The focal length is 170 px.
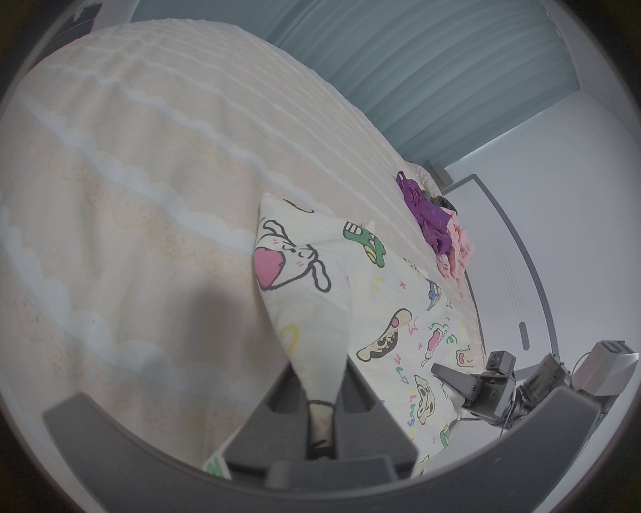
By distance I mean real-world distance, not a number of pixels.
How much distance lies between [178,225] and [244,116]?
146 mm

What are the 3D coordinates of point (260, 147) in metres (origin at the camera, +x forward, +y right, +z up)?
(0.140, -0.055, 0.102)

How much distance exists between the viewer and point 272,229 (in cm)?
10.2

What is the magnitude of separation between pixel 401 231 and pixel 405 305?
21.1cm

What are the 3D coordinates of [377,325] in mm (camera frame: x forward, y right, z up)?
(106, 38, -45)

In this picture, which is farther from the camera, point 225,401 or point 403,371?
point 403,371

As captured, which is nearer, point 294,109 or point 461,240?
point 294,109

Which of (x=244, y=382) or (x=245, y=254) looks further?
(x=245, y=254)

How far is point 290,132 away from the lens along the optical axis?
0.19 m

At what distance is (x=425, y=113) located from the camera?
961mm

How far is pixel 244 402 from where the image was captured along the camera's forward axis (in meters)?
0.06

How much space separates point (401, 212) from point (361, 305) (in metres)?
0.33

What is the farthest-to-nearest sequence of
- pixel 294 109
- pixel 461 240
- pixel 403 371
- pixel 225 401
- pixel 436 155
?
pixel 436 155 > pixel 461 240 > pixel 294 109 > pixel 403 371 > pixel 225 401

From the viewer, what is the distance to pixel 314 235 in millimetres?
109

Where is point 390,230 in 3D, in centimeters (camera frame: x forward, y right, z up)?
(25.8, 11.1, 4.1)

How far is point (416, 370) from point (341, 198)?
20.1cm

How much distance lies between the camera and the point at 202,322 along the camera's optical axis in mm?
68

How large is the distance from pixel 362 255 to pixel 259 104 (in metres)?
0.23

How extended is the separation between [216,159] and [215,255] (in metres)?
0.07

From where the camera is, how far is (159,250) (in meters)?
0.07

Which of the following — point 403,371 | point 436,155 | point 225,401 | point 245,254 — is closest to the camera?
point 225,401

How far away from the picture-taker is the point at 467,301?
30.09 inches

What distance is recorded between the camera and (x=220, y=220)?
92 mm
